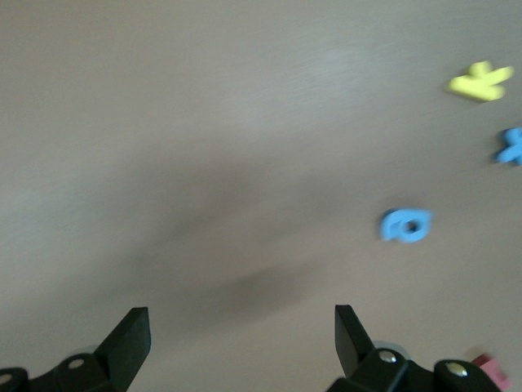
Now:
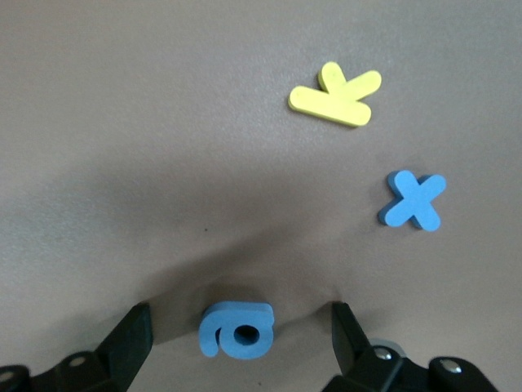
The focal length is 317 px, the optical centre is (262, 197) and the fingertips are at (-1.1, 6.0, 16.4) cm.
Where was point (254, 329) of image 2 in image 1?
[416, 223]
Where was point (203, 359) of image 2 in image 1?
[381, 243]
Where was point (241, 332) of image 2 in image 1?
[408, 226]
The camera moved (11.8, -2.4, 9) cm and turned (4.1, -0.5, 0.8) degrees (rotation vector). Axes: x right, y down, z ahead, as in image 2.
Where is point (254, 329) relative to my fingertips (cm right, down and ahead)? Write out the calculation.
Same point in image 1: (416, 223)
Lens distortion: small
With the camera's turn undone = (416, 223) rotated by (-4.1, 0.5, -0.8) degrees = (421, 244)
Shift in x = 421 - 254 = 167 px
Pixels from centre = 421 - 262 = 159 px
Depth = (focal length · move right - pixels from centre · move ahead) / shift = (317 · 11.8 - 159 · 9) / 167 = (3740.6 - 1431) / 167 = 2309.6 / 167 = 13.8 cm
Right of the camera = (x - centre x) · depth / focal length = (254 - 262) · 13.8 / 317 = -0.3 cm
Down from the camera = (y - centre y) · depth / focal length = (329 - 197) · 13.8 / 317 = 5.7 cm
Offset = (right, down, depth) - fingertips = (-0.3, 5.7, 13.8) - (-1.1, 6.0, 16.4) = (0.8, -0.3, -2.6) cm
Would the fingertips close on that exact spot? maybe
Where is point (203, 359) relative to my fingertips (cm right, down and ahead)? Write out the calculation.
Same point in image 1: (381, 243)
Lens distortion: small
With the camera's turn undone = (381, 243) rotated by (-4.1, 0.5, -0.8) degrees = (387, 265)
Shift in x = 387 - 203 = 184 px
Pixels from centre = 387 - 262 = 125 px
Depth = (focal length · move right - pixels from centre · move ahead) / shift = (317 · 11.8 - 125 · 9) / 184 = (3740.6 - 1125) / 184 = 2615.6 / 184 = 14.2 cm
Right of the camera = (x - centre x) · depth / focal length = (203 - 262) · 14.2 / 317 = -2.6 cm
Down from the camera = (y - centre y) · depth / focal length = (359 - 197) · 14.2 / 317 = 7.3 cm
Offset = (right, down, depth) - fingertips = (-2.6, 7.3, 14.2) - (-1.1, 6.0, 16.4) = (-1.5, 1.3, -2.2) cm
Would the fingertips close on that exact spot? maybe
